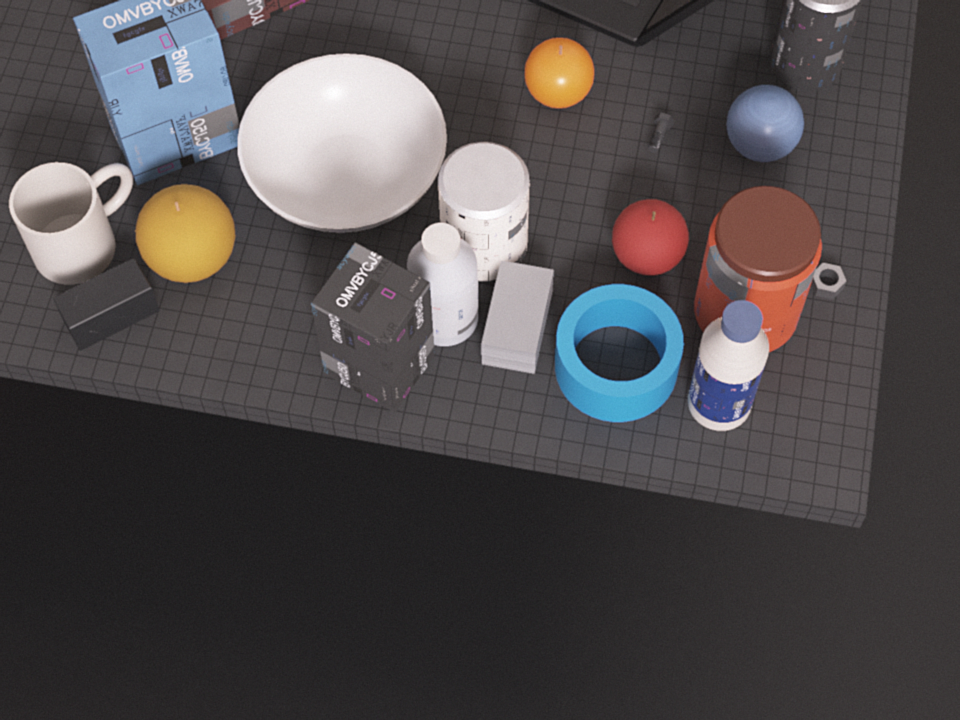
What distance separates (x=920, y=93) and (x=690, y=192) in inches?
50.62

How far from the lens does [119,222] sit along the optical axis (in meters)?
1.51

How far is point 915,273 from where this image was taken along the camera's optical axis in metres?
2.53

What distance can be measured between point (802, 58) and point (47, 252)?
674mm

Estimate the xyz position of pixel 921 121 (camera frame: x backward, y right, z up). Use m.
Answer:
(-2.653, 0.679, 0.367)

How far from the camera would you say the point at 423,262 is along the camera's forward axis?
1.37 meters

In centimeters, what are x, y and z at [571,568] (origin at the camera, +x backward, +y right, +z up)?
(-233.2, 12.4, -28.2)

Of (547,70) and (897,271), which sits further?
(897,271)

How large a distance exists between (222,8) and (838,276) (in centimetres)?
60.0

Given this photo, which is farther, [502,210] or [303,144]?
[303,144]

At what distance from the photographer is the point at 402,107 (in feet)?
5.04

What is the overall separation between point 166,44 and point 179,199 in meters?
0.13

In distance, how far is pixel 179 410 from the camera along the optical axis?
2.44 m

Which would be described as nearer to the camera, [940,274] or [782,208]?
[782,208]

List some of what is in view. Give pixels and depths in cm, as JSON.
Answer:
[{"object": "jar", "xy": [760, 259], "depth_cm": 133.3}, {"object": "box", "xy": [161, 82], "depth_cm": 142.3}]

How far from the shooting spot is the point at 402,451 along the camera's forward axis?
7.910ft

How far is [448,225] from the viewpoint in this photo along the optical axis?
1.36 m

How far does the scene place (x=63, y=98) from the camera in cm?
157.0
